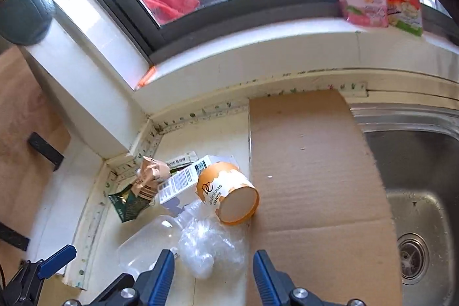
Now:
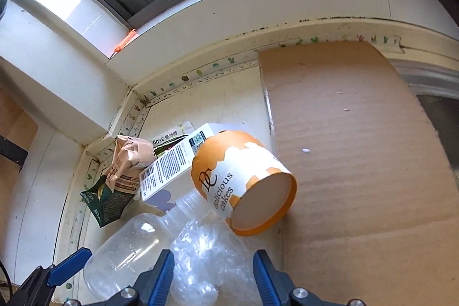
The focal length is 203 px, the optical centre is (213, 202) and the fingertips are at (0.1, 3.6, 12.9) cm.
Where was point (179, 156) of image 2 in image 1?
[187, 176]
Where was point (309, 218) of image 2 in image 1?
[267, 218]
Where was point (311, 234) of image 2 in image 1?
[267, 227]
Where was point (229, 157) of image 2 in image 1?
[220, 176]
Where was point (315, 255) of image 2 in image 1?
[269, 240]
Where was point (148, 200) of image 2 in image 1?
[163, 204]
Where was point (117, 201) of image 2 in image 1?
[137, 204]
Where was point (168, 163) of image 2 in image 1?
[179, 180]
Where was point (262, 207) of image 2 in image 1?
[237, 206]
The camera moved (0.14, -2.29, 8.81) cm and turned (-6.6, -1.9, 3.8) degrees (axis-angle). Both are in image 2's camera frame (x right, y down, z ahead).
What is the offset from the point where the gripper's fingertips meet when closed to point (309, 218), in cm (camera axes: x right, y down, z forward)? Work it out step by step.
Match in image 1: (267, 218)
Lens distortion: too large to triangulate
Estimated depth ≈ 12.8 cm
Right of the camera ≈ 6.7 cm
Down from the camera ≈ 1.1 cm
From the fingertips = (right, down, depth) - fingertips = (6.7, 1.1, 12.8) - (0.1, 3.6, 12.9) = (6.6, -2.5, -0.1) cm
Between the fingers? no
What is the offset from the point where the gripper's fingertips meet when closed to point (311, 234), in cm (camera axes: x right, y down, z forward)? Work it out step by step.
Match in image 1: (267, 227)
Lens distortion: too large to triangulate
Estimated depth ≈ 12.4 cm
Right of the camera ≈ 6.6 cm
Down from the camera ≈ 2.2 cm
From the fingertips = (right, down, depth) - fingertips = (6.6, 2.2, 12.4) - (0.1, 3.6, 12.9) = (6.5, -1.4, -0.5) cm
Between the fingers? no
